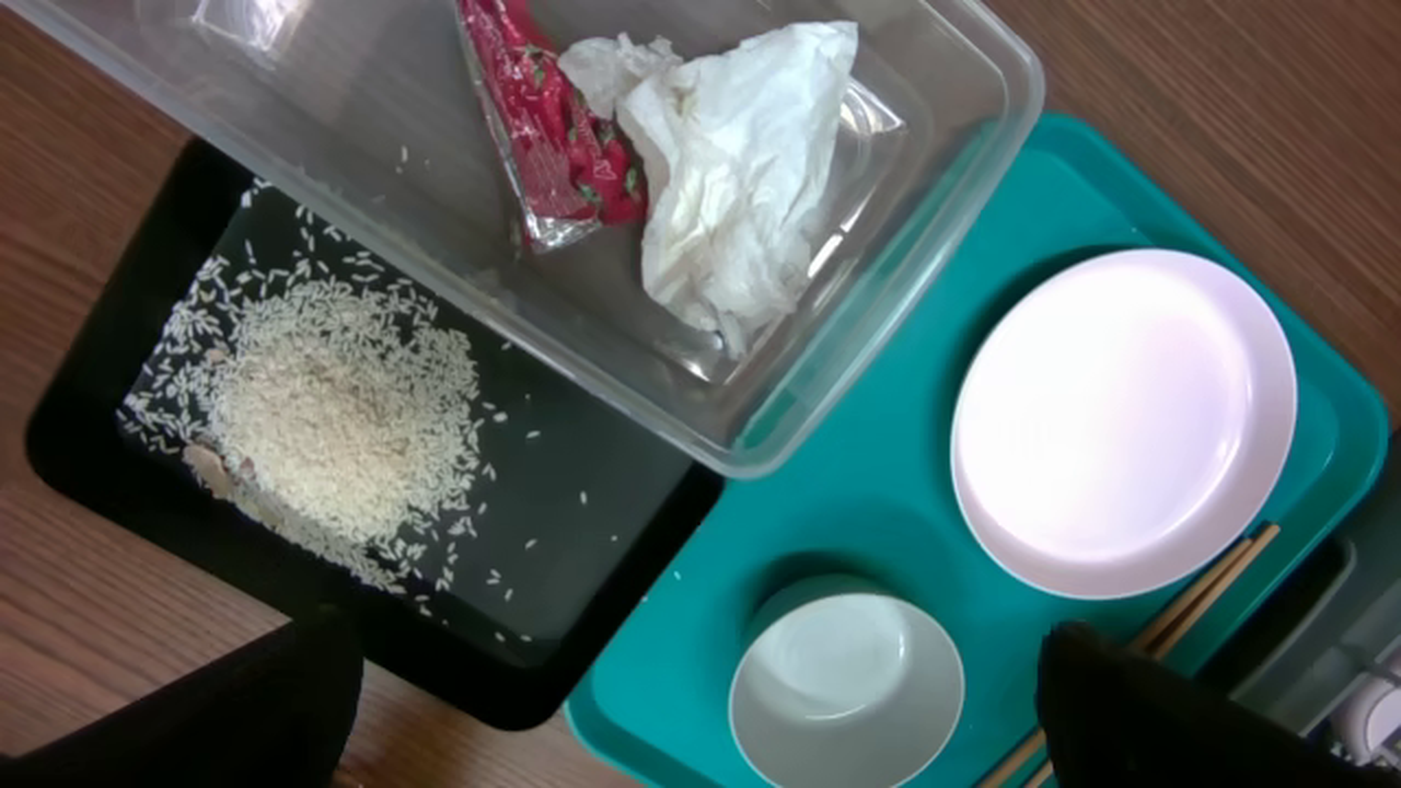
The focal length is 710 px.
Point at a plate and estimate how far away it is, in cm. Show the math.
Position in the image: (1126, 408)
Edge pixels: (991, 555), (1256, 291)
Size in the image = √((1256 − 991)² + (555 − 291)²) = 374 px
Actual size ≈ 19.0 cm
Depth = focal length × actual size ÷ size in the image = 710 × 19.0 ÷ 374 = 36.1 cm
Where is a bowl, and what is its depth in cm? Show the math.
Position in the image: (848, 677)
Edge pixels: (734, 681), (962, 681)
Size in the image = 962 − 734 = 228 px
Actual size ≈ 11.9 cm
Depth = focal length × actual size ÷ size in the image = 710 × 11.9 ÷ 228 = 37.1 cm
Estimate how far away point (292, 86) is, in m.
0.318
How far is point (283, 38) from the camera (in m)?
0.314
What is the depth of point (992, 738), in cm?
42.7
